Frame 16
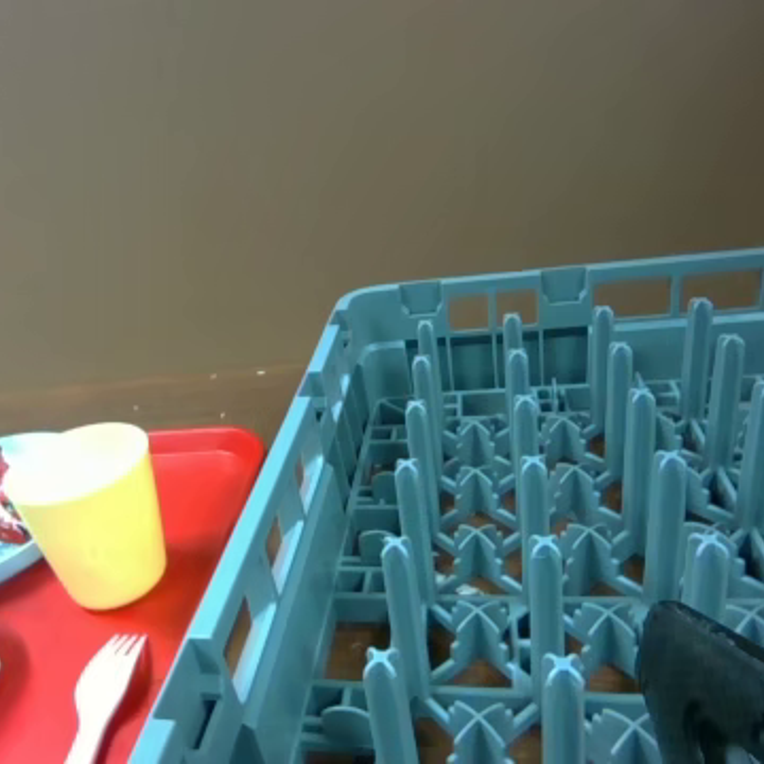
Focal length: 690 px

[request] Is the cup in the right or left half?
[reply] left
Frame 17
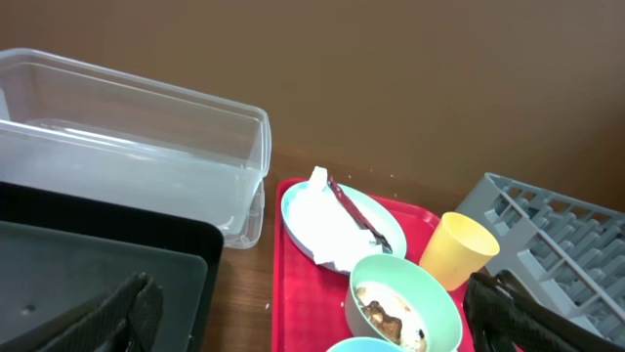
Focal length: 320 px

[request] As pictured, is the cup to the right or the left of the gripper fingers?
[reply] right
